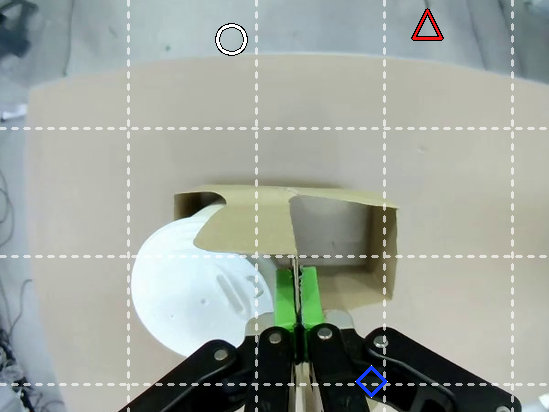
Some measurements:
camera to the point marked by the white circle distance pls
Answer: 1.231 metres.
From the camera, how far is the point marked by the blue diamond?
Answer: 0.094 metres.
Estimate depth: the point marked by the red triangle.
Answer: 1.182 metres.
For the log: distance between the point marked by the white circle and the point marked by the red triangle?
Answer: 0.844 metres.
